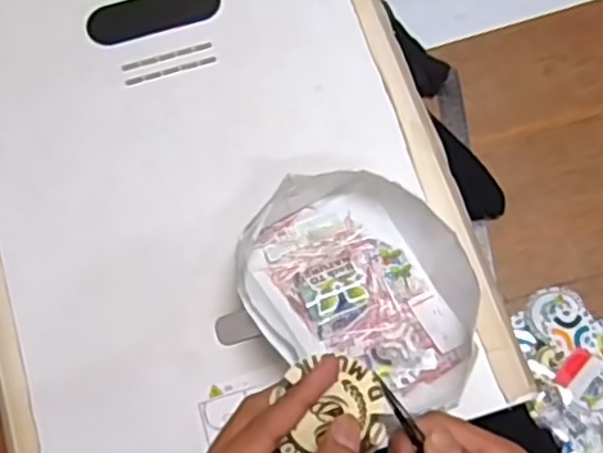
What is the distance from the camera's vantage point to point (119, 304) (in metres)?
0.58

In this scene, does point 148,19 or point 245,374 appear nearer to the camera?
point 245,374

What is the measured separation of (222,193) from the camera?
24.53 inches

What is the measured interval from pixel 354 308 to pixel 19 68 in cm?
36.7

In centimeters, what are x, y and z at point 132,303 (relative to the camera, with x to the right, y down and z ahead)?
(-13.5, 6.2, 58.5)

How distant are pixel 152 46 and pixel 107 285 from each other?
22.5 centimetres

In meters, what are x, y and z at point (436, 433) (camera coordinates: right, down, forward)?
(0.066, 0.101, 0.360)

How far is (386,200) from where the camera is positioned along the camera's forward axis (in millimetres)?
608

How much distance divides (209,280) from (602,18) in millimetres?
601

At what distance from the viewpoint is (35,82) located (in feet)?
2.13

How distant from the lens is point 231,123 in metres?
0.65

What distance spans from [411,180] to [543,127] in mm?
283

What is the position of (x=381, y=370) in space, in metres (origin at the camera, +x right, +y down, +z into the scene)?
(0.061, 0.110, 0.562)

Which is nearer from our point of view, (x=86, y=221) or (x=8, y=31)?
(x=86, y=221)

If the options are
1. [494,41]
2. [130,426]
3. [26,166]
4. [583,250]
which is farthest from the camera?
[494,41]

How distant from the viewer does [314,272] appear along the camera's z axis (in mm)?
584

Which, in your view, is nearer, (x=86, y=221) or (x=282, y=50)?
(x=86, y=221)

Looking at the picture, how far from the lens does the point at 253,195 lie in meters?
0.62

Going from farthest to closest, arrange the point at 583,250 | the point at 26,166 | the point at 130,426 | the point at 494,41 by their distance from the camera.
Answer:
the point at 494,41, the point at 583,250, the point at 26,166, the point at 130,426

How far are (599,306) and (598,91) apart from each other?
25.1cm

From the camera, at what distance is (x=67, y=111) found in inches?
25.22

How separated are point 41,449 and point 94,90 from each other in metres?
0.31

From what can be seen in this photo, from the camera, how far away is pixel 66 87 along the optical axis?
0.65 m
